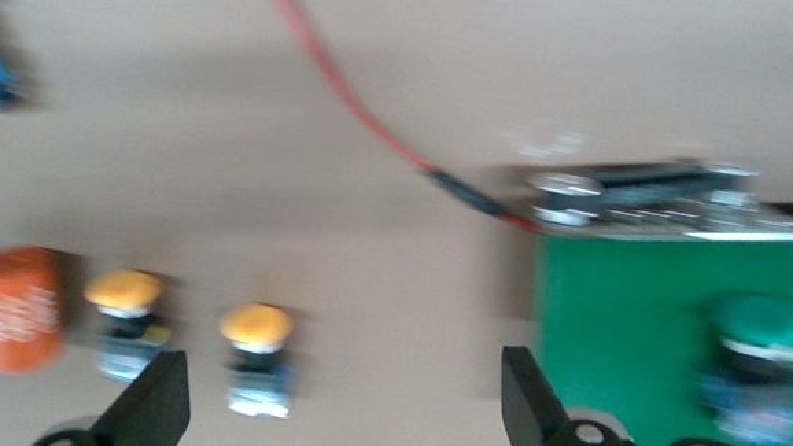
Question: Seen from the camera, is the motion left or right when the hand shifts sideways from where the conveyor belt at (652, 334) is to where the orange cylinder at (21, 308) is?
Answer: Left

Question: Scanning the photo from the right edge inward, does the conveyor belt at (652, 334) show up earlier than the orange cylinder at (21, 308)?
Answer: Yes

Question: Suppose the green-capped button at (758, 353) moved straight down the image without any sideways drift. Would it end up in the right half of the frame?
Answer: Yes

